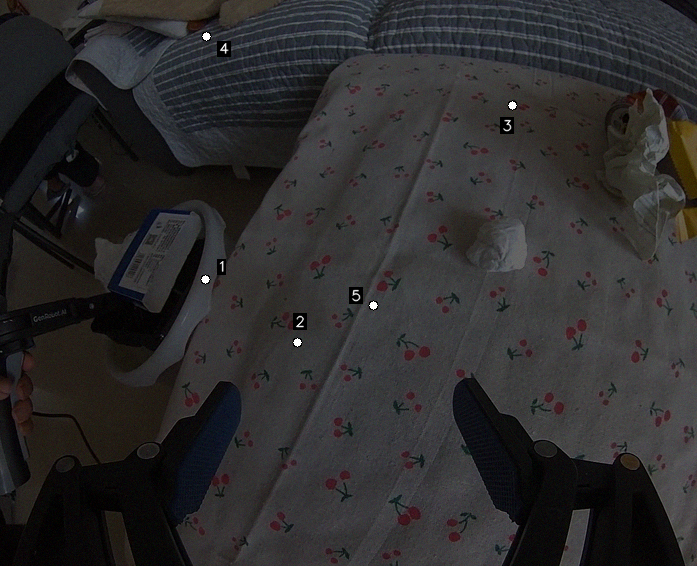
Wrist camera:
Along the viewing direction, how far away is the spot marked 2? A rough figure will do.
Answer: 18 cm
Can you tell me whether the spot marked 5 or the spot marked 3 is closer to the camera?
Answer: the spot marked 5
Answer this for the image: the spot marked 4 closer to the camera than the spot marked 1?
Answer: no
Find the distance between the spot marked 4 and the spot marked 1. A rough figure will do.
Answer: 47 cm
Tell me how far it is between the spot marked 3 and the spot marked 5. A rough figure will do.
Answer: 21 cm
